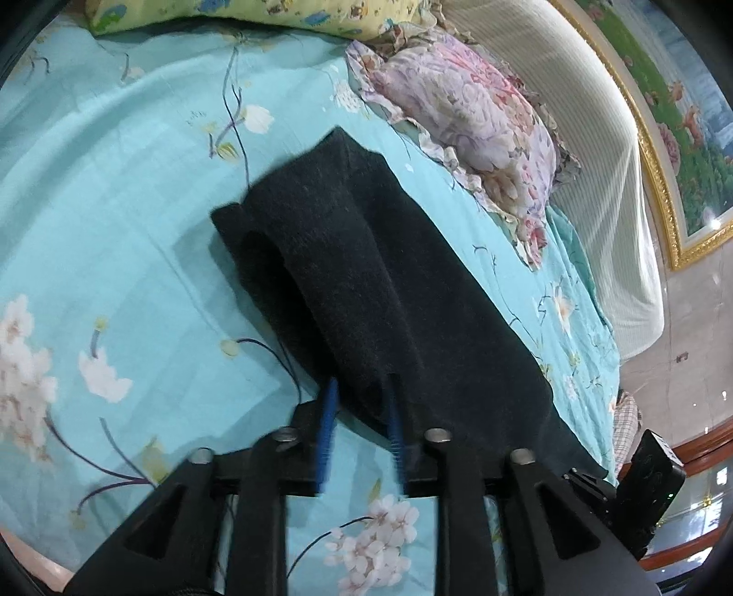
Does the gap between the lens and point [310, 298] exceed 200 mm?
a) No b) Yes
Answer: a) No
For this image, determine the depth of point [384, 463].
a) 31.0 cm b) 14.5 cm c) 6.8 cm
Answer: b) 14.5 cm
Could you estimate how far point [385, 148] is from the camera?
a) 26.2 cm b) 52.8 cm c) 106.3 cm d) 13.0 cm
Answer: a) 26.2 cm
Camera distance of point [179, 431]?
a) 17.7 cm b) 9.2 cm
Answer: b) 9.2 cm
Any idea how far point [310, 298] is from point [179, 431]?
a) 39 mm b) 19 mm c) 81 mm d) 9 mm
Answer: c) 81 mm
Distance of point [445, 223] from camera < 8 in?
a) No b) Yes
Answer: a) No
